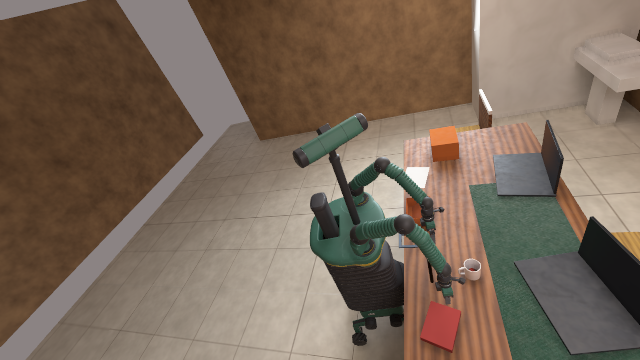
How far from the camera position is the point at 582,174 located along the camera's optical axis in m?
2.913

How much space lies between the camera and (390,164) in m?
1.552

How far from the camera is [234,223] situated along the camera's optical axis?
412.9 cm

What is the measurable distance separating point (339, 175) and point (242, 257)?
8.184 ft

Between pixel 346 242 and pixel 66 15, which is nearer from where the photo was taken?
pixel 346 242

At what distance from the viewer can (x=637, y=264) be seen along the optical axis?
121.9 cm

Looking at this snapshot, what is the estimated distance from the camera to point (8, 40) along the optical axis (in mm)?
4069

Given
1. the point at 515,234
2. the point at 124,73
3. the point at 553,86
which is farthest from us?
the point at 124,73

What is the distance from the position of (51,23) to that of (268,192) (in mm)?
4420

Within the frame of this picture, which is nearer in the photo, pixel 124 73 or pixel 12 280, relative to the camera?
pixel 12 280

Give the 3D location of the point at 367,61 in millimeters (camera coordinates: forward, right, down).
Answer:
(4525, 753, -1879)

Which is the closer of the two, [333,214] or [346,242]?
[346,242]

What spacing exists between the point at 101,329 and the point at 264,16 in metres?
4.746

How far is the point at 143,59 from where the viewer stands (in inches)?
237.54

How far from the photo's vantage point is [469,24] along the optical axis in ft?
12.850

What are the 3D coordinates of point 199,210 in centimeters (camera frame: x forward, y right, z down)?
(469.7, -198.3, 50.2)

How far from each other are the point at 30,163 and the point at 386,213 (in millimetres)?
5097

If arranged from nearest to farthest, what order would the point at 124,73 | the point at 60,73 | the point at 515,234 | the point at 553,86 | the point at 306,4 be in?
the point at 515,234 → the point at 553,86 → the point at 306,4 → the point at 60,73 → the point at 124,73

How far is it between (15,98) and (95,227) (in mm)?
2185

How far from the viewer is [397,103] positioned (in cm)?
486.7

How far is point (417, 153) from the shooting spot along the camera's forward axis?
9.165 ft

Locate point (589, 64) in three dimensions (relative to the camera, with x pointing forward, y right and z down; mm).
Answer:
(3104, 2931, -1256)

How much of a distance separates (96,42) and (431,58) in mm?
5845
